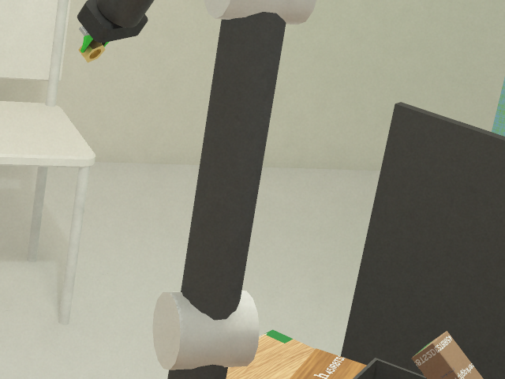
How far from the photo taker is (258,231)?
4.148 meters

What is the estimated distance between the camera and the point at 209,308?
4.670 ft

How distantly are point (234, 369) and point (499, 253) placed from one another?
0.467 metres

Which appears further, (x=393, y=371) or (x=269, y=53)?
(x=393, y=371)

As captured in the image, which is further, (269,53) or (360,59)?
(360,59)

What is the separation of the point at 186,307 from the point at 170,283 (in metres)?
2.247

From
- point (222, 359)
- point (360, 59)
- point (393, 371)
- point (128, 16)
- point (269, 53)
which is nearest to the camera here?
point (269, 53)

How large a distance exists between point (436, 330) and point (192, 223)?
0.719 metres

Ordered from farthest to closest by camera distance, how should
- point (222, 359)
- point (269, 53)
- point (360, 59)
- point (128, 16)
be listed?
point (360, 59) > point (128, 16) > point (222, 359) > point (269, 53)

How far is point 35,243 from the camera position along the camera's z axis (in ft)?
11.884

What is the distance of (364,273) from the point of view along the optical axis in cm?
207.5

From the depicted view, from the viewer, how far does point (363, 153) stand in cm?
489.6

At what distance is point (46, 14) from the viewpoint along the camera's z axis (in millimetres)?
3398

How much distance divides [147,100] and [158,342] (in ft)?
10.071

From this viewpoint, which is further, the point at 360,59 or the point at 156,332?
the point at 360,59

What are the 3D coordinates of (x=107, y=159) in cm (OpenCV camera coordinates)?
(-50.5, -10.3, 451.8)

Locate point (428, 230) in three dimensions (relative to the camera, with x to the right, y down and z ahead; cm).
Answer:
(27.0, 6.3, 199.5)

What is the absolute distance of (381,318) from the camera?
2073 millimetres

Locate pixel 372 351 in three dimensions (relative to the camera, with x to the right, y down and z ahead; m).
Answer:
(0.193, 0.262, 2.095)

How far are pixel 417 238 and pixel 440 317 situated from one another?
0.128 metres

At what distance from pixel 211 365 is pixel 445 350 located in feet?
0.885

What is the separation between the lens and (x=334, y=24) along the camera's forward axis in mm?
4643

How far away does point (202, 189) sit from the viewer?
1396mm
